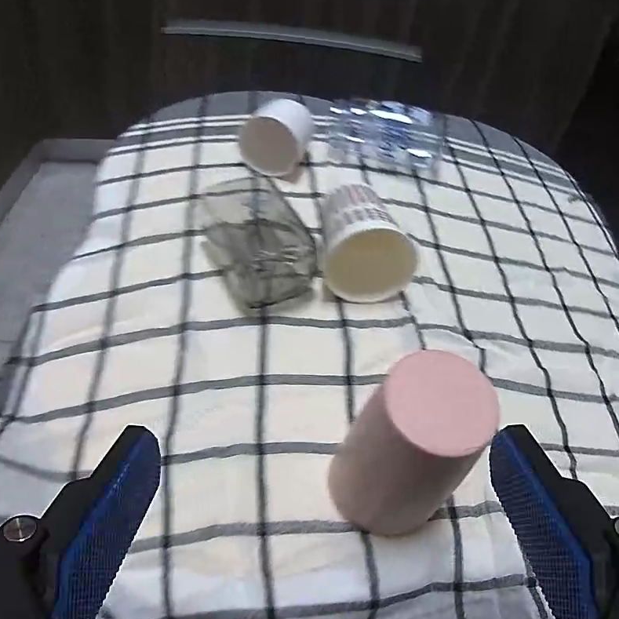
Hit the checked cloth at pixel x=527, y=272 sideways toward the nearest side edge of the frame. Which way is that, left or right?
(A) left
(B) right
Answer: B
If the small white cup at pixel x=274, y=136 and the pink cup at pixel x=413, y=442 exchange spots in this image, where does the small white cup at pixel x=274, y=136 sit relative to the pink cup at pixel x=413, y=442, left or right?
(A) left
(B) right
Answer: B
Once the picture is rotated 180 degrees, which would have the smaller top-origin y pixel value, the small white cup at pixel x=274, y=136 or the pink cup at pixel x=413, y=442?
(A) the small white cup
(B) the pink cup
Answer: B
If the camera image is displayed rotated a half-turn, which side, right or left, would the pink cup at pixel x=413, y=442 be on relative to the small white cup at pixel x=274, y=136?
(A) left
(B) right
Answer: A
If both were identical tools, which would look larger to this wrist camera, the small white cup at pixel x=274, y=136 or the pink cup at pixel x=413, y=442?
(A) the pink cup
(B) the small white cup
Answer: A
